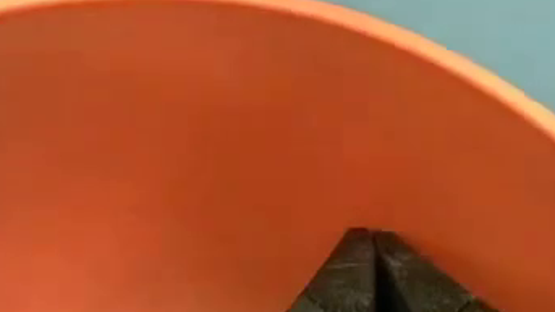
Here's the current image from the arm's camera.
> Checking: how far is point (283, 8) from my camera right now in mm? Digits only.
83
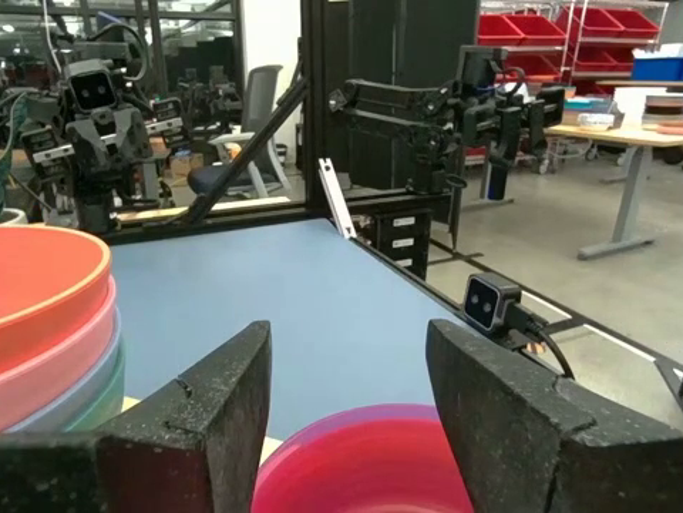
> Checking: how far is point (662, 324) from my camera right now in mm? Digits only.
2189
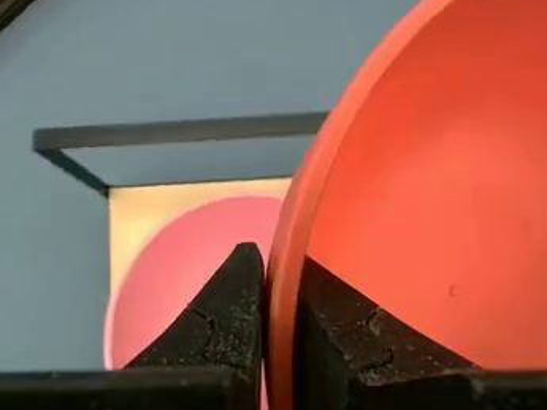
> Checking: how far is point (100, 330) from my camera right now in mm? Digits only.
381
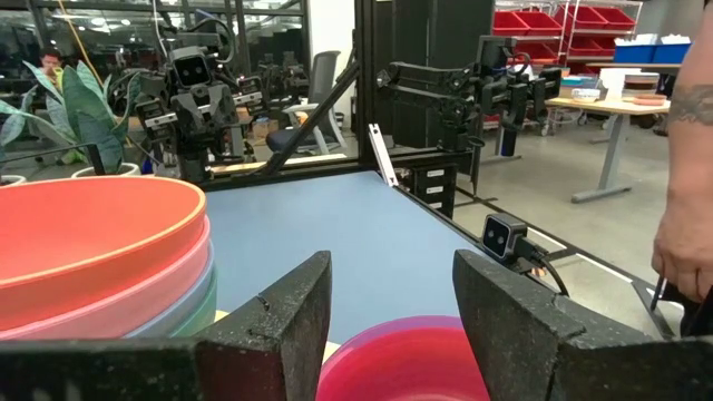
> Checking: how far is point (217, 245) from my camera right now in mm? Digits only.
517
